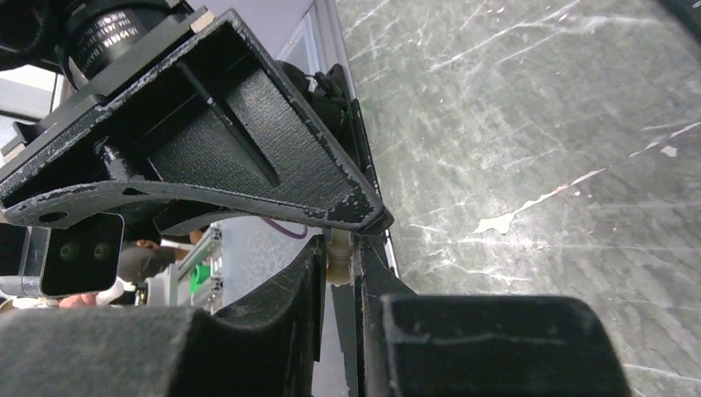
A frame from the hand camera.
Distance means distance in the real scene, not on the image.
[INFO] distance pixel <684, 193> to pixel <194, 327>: 11.5 in.
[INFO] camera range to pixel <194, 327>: 1.5 in.
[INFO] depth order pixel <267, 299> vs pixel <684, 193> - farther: Pixel <684, 193>.
